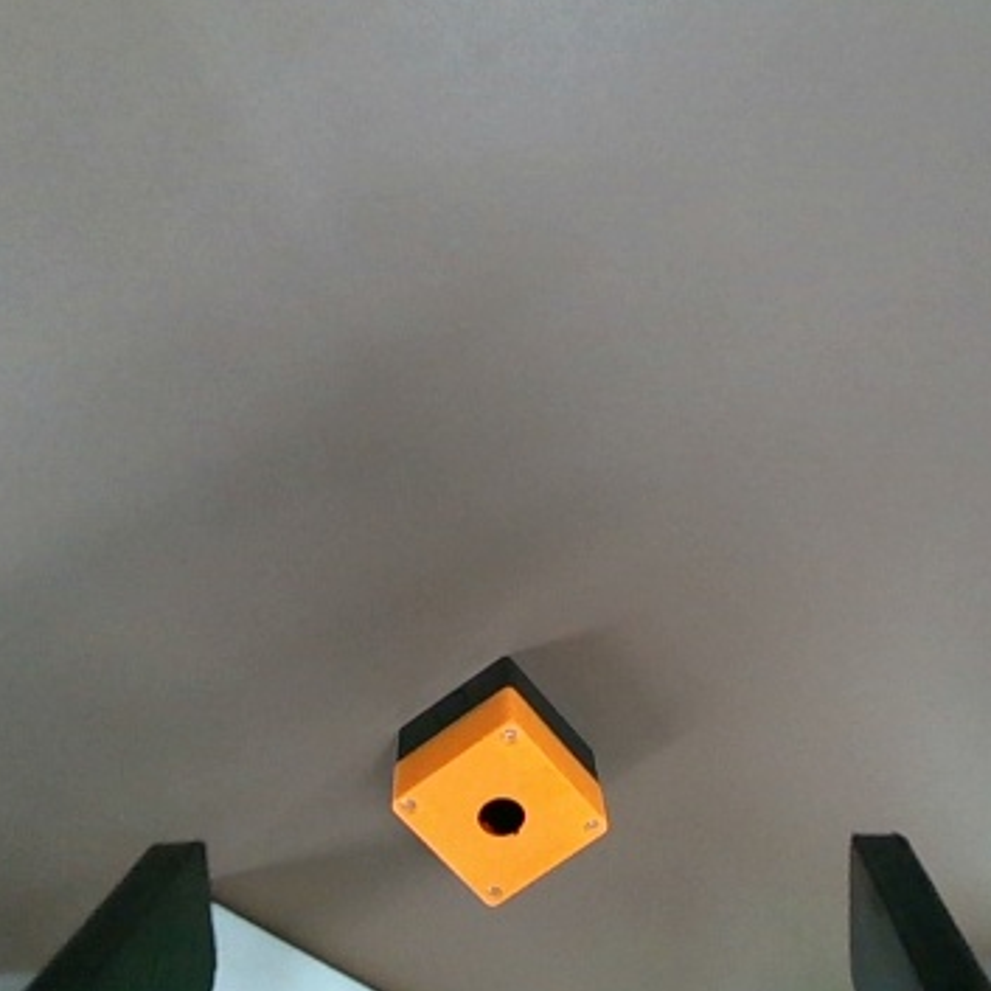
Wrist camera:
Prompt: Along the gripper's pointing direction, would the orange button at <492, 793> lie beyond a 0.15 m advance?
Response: Yes

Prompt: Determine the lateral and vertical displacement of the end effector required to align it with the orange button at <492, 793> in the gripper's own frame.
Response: 0.037 m left, 0.135 m down

